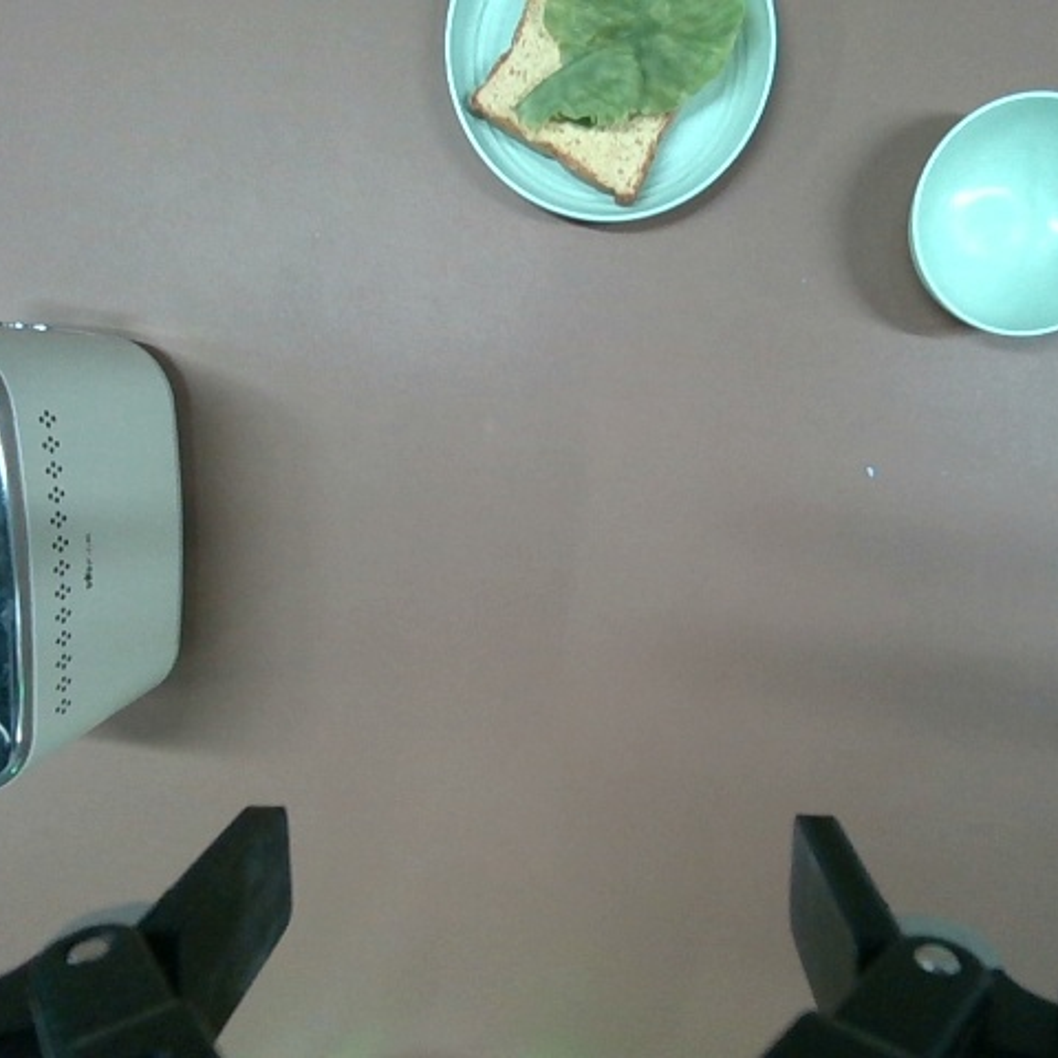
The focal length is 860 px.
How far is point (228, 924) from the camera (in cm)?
12.7
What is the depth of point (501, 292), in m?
0.557
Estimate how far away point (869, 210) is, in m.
0.540
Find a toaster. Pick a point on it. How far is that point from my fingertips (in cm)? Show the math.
Where the fingertips would meet: at (541, 861), depth ≈ 16.4 cm
Toaster: at (31, 486), depth ≈ 42.8 cm
Ahead = object depth − fingertip depth = 42.8 − 16.4 = 26.4 cm
Right of the fingertips ≈ -27.4 cm
Down from the fingertips ≈ -8.9 cm
Distance = √(ahead² + right² + down²) = √(26.4² + (-27.4)² + (-8.9)²) = 39.1 cm
